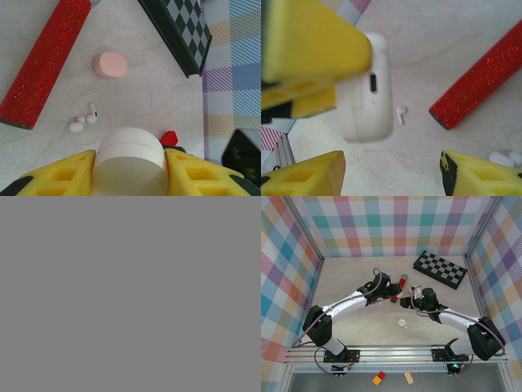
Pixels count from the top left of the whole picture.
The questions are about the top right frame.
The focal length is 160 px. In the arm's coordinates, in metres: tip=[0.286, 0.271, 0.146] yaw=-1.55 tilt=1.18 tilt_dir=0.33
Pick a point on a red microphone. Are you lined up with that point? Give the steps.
Red microphone: at (481, 77)
Spot straight below the gripper: (392, 158)
Gap right in the image ≈ 0.059 m
Gap up in the image ≈ 0.101 m
Image right, in the arm's axes = (cos(yaw), sin(yaw)) = (cos(-1.55), sin(-1.55)) = (0.021, -1.000)
Image up, in the arm's axes = (-sin(yaw), cos(yaw)) = (1.000, 0.021)
Move = gap right · image right + gap up · image up = 0.059 · (0.021, -1.000) + 0.101 · (1.000, 0.021) = (0.102, -0.057) m
New position = tip + move = (0.286, 0.271) + (0.102, -0.057) = (0.388, 0.214) m
Length of the move = √(0.102² + (-0.057)²) = 0.117 m
Lined up (within 0.02 m)? 0.117 ≥ 0.02, so no
